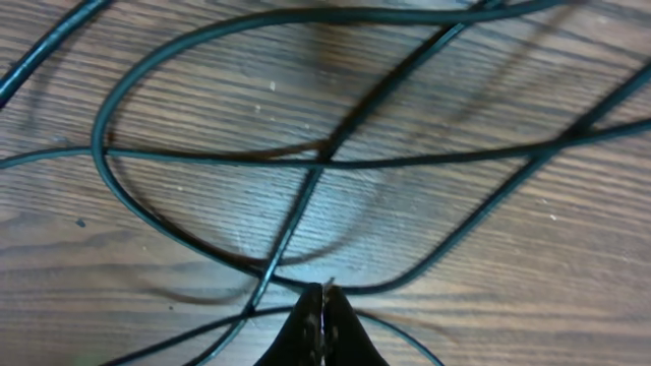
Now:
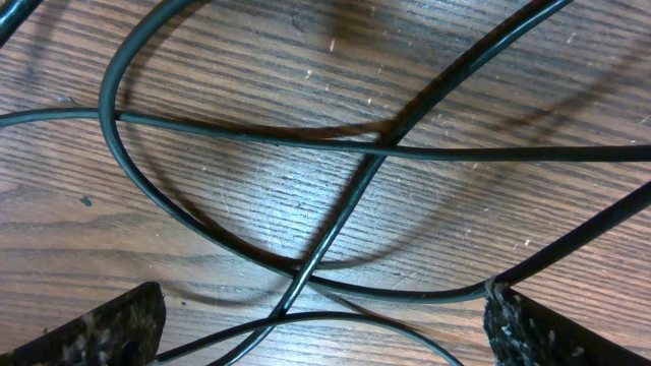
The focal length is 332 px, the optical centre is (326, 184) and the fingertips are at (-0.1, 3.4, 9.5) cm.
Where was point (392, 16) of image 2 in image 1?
[316, 62]
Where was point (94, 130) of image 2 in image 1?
[86, 163]
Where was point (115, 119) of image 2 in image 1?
[104, 153]
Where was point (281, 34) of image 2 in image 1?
[233, 79]
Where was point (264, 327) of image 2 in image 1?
[238, 322]
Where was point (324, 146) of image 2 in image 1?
[276, 164]
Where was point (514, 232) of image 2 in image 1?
[440, 224]
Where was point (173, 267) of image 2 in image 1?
[159, 275]
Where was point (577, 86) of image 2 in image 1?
[464, 106]
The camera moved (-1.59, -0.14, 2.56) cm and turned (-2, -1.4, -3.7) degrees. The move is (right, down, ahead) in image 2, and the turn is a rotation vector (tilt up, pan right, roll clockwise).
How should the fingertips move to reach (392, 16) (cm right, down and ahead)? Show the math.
In image 1: (316, 62)
Lens distortion: small
Corrected for the turn = (316, 62) rotated by (2, 1.4, 3.7) degrees = (332, 49)
Parallax in x = 332 - 392 = -60 px
Pixels from centre = 332 - 326 = 6 px
Depth = (focal length · move right - pixels from centre · move ahead) / parallax = (332 · (-1.59) - 6 · 2.56) / (-60) = (-527.88 - 15.36) / (-60) = -543.24 / (-60) = 9.1 cm
Right of the camera = (x - centre x) · depth / focal length = (392 - 326) · 9.1 / 332 = 1.8 cm
Down from the camera = (y - centre y) · depth / focal length = (16 - 184) · 9.1 / 332 = -4.6 cm
From the fingertips = (right, down, depth) - fingertips = (1.8, -4.6, 9.1) - (-0.1, 3.4, 9.5) = (1.9, -8.0, -0.4) cm
Between the fingers? no
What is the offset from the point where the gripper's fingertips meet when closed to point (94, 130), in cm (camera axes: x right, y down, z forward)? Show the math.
In image 1: (86, 163)
Lens distortion: small
Corrected for the turn = (86, 163) rotated by (2, 1.4, 3.7) degrees = (99, 137)
Parallax in y = 137 - 130 = 7 px, too small to triangulate
Depth ≈ 11.6 cm
Right of the camera = (x - centre x) · depth / focal length = (94 - 326) · 11.6 / 332 = -8.1 cm
Down from the camera = (y - centre y) · depth / focal length = (130 - 184) · 11.6 / 332 = -1.9 cm
From the fingertips = (right, down, depth) - fingertips = (-8.1, -1.9, 11.6) - (-0.1, 3.4, 9.5) = (-8.0, -5.3, 2.1) cm
Between the fingers? no
